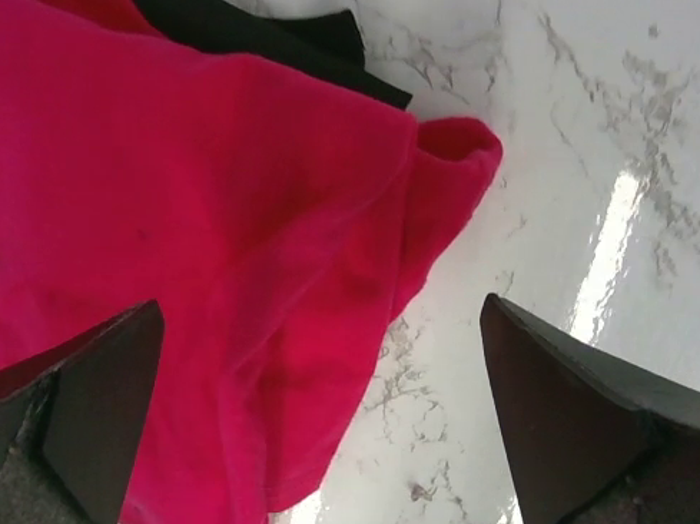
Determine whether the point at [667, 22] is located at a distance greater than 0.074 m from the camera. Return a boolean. True
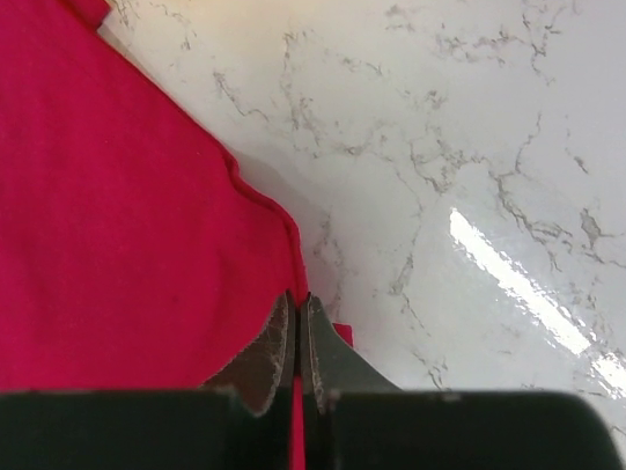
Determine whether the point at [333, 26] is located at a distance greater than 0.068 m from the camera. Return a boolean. True
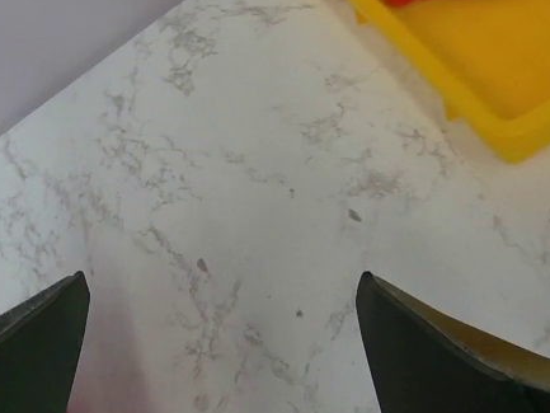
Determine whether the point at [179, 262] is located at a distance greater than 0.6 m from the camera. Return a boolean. False
